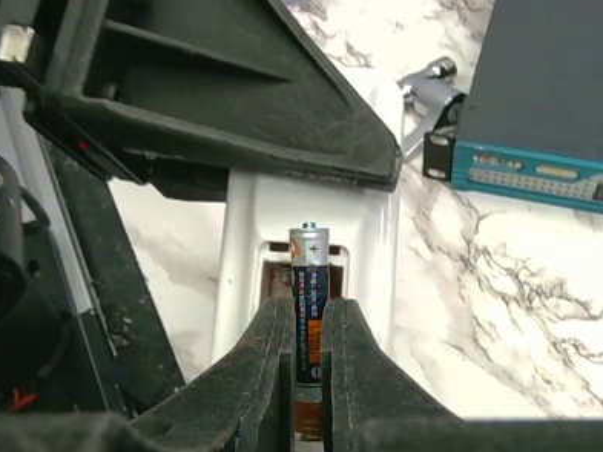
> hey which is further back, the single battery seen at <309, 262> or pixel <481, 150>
The farther one is pixel <481, 150>.
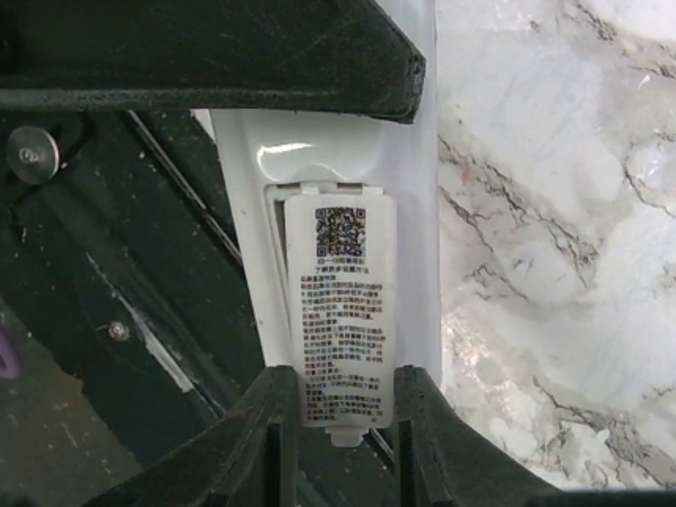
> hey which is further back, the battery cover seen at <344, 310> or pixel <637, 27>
The farther one is pixel <637, 27>.
